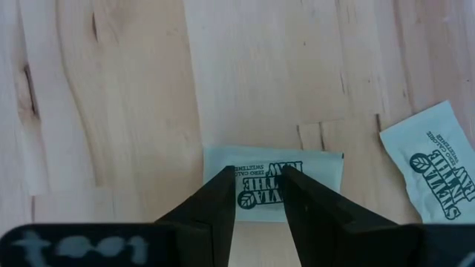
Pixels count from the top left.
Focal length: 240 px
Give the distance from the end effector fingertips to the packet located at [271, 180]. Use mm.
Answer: 9 millimeters
